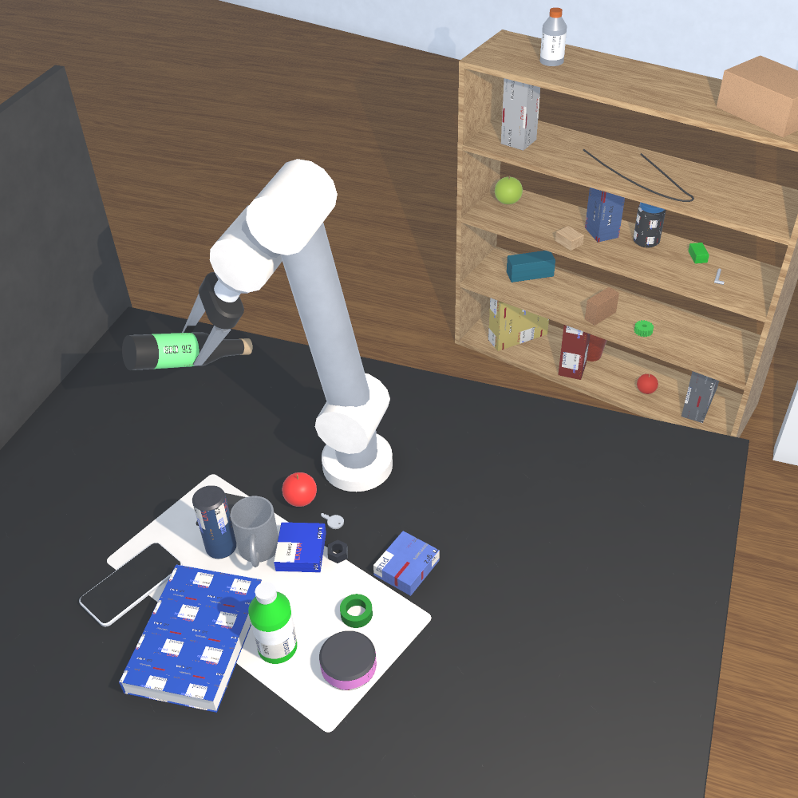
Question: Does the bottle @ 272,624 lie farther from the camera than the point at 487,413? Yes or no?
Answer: No

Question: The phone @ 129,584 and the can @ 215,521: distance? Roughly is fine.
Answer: About 0.2 m

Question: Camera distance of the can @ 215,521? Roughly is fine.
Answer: About 1.5 m

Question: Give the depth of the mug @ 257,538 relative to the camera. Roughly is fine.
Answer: About 1.5 m

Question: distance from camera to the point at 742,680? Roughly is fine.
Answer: About 2.1 m

